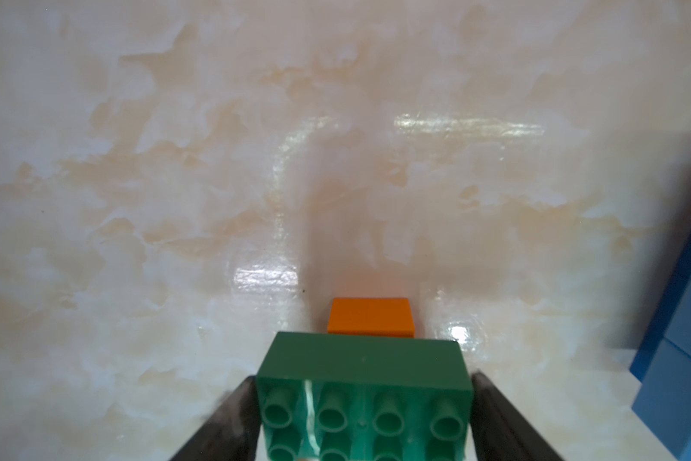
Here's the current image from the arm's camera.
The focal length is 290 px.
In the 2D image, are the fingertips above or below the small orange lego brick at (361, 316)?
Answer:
below
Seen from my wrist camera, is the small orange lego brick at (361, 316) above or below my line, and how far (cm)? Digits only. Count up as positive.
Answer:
1.0
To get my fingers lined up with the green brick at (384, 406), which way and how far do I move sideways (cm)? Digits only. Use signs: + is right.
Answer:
0.6
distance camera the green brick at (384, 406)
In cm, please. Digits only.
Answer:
8.0
